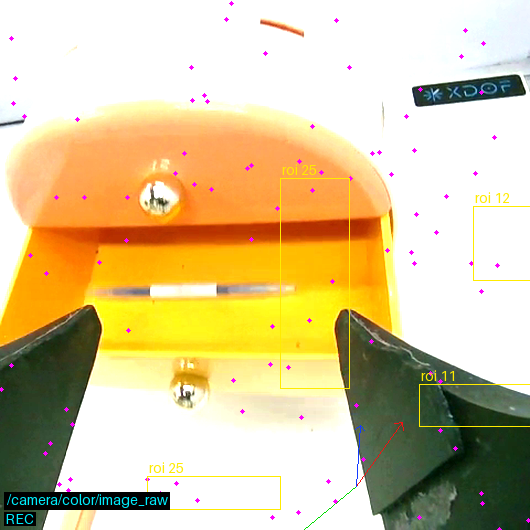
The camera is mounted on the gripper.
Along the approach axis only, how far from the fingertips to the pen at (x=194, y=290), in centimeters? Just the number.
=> 10.1
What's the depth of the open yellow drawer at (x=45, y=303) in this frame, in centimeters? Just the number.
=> 27.9
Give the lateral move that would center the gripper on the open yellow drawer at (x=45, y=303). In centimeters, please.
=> left 11.6
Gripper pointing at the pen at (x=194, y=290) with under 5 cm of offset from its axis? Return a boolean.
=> false
